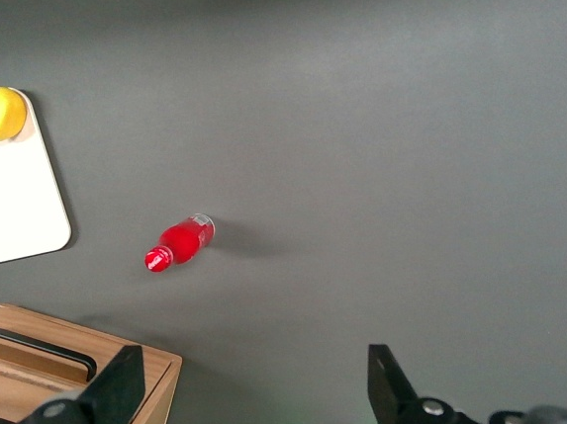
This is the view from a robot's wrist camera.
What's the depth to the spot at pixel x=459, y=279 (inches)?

about 24.0 in

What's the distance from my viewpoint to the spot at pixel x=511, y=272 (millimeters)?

about 605 mm

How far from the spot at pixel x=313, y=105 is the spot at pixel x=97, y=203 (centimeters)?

about 37.9 cm

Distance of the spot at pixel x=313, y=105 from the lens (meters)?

about 0.580 m

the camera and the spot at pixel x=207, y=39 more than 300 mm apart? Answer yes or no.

yes

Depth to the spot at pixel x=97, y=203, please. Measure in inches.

about 24.2 in

